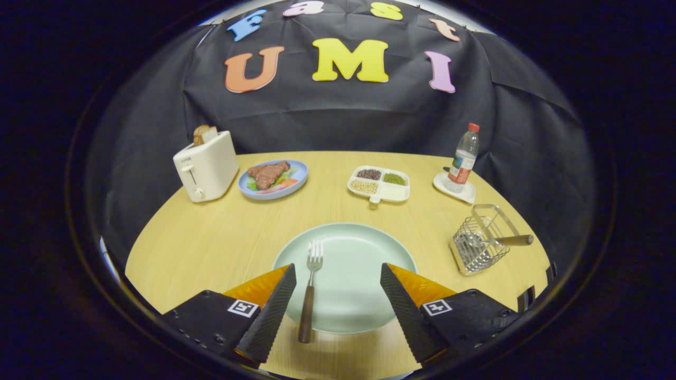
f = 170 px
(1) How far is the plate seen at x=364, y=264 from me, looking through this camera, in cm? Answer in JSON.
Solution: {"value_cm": 23.8}
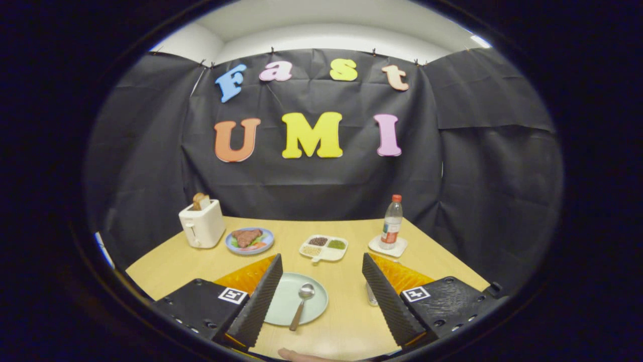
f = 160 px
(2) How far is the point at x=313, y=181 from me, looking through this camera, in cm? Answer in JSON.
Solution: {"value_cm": 92.6}
